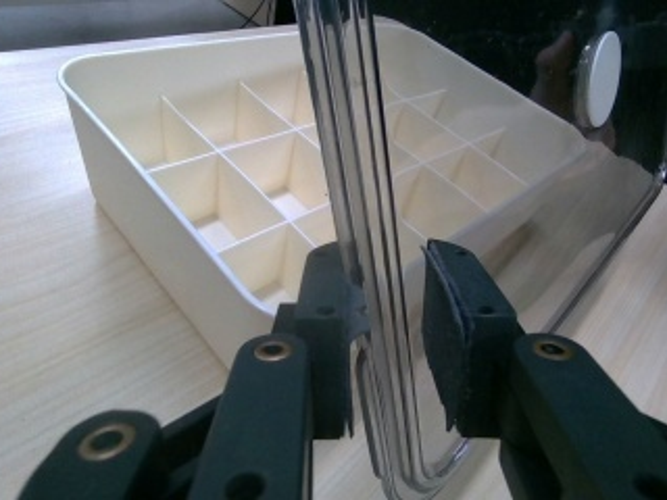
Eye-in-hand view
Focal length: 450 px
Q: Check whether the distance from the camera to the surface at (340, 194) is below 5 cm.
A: No.
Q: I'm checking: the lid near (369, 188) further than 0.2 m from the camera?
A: No.
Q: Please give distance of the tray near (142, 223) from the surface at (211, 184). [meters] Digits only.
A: 0.058
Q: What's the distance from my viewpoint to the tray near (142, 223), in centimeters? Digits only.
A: 21.8
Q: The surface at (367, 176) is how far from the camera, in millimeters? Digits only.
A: 78
